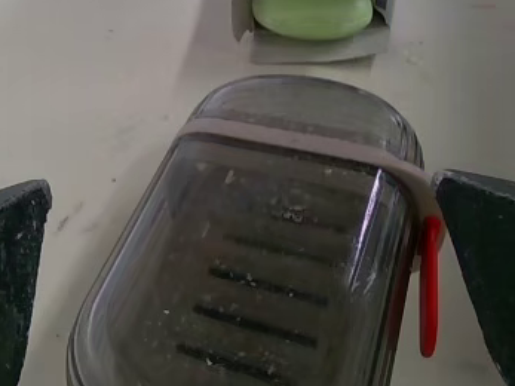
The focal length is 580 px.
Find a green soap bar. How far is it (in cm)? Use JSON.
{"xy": [313, 9], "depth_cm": 23.1}
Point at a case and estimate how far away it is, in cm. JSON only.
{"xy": [256, 278], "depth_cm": 11.8}
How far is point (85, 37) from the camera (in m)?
0.276
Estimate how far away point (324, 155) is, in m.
0.138
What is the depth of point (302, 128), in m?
0.148
